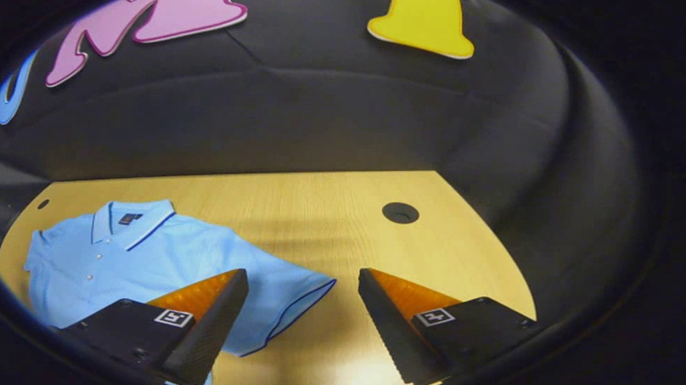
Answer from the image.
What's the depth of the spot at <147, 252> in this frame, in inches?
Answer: 6.9
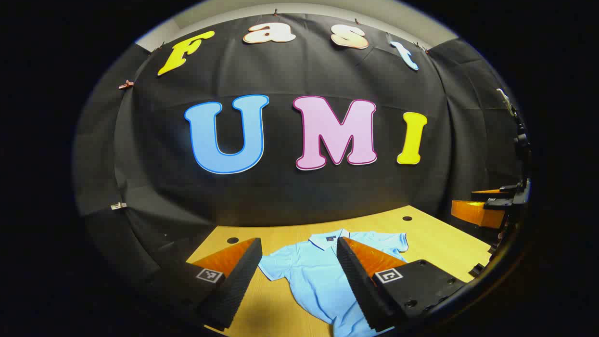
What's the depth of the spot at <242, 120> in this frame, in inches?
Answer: 19.1
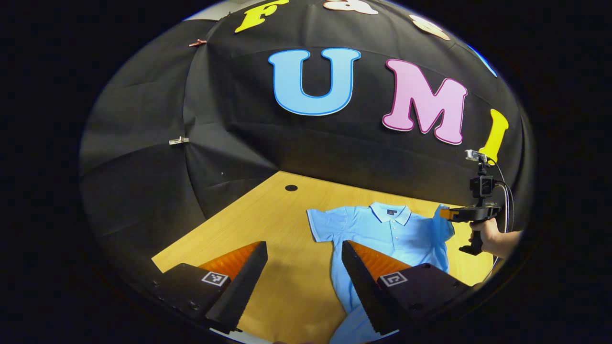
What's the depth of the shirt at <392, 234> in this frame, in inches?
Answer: 14.6
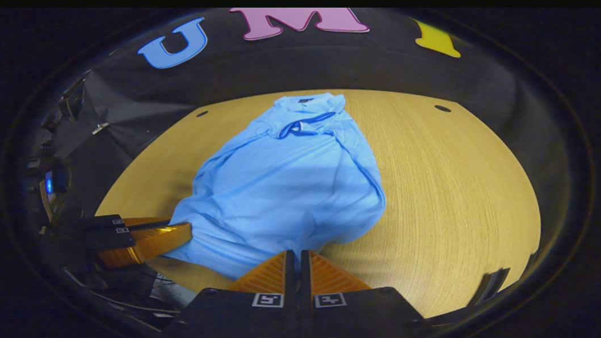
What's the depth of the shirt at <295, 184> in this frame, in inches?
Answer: 9.8
